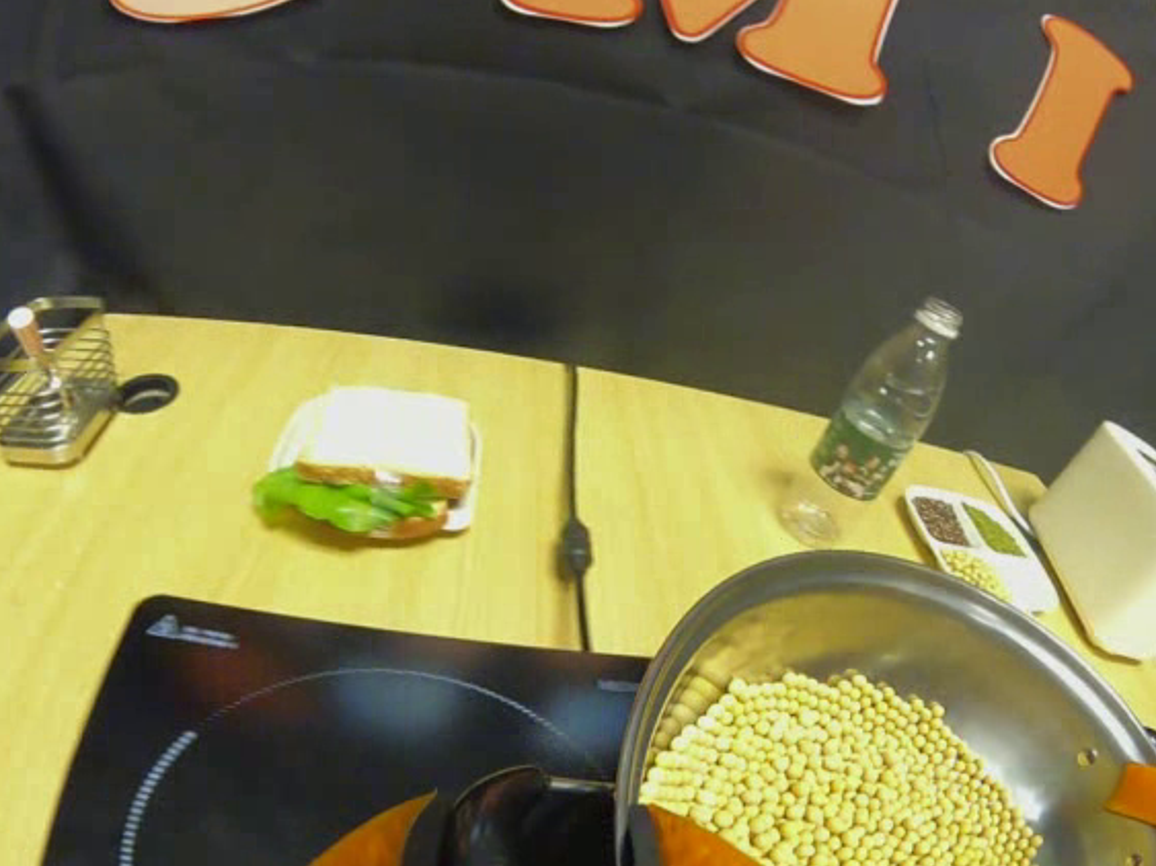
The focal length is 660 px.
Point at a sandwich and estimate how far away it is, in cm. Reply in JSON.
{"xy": [376, 477], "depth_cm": 37.1}
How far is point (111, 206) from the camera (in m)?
0.479
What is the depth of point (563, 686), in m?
0.281
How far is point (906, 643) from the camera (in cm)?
24.5
